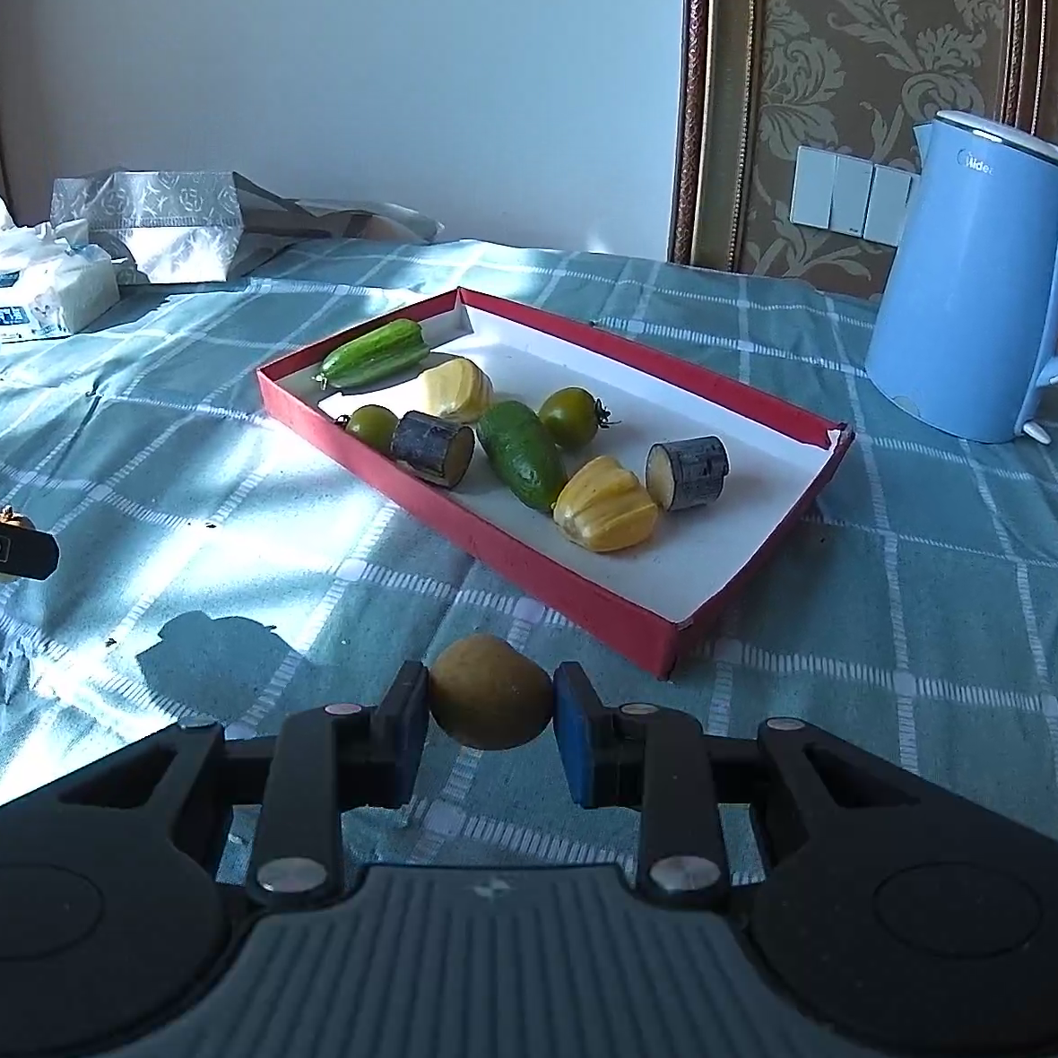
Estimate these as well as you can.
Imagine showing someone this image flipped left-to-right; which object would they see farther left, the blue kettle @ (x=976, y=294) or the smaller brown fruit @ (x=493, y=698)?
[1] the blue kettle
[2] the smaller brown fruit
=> 1
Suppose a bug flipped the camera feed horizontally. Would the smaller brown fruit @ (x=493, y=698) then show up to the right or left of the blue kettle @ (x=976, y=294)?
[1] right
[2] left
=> 1
